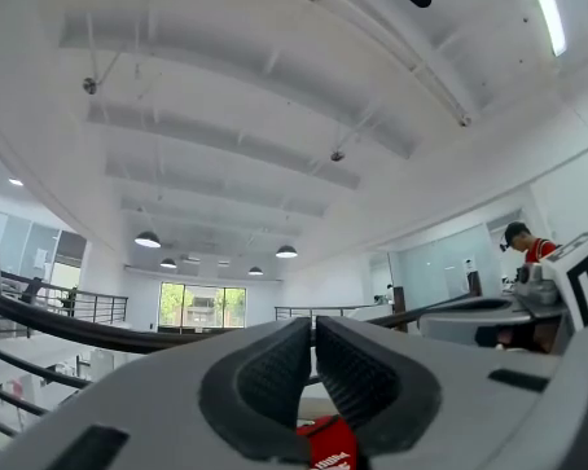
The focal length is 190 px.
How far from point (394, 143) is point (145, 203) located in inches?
247.97

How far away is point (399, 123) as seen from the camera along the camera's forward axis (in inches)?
106.80

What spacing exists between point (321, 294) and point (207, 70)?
5787mm

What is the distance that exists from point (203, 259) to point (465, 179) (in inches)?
285.21

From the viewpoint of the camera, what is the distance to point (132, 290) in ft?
19.840

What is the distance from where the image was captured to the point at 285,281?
7658 mm

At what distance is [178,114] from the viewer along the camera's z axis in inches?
104.33

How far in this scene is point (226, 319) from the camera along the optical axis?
7365mm

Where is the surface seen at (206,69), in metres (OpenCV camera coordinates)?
(-1.096, -1.952, 1.784)

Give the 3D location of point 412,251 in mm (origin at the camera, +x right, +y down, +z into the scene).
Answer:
(3447, 545, 5138)

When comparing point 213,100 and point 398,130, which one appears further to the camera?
point 398,130

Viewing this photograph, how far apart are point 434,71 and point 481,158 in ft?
5.080

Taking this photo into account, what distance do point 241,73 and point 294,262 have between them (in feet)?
19.058

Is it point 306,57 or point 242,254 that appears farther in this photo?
point 242,254

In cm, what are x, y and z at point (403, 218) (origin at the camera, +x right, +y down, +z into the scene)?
(209.3, -29.9, 339.9)

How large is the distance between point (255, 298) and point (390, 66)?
7919 mm

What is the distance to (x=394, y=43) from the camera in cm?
132.6

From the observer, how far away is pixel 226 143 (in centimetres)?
328.6

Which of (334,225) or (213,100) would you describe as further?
(334,225)

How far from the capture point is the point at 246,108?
8.664ft

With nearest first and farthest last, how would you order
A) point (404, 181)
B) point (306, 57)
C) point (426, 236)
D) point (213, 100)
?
1. point (306, 57)
2. point (213, 100)
3. point (404, 181)
4. point (426, 236)

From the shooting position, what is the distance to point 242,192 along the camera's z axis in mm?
4827

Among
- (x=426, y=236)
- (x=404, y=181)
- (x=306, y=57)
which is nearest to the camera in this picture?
(x=306, y=57)
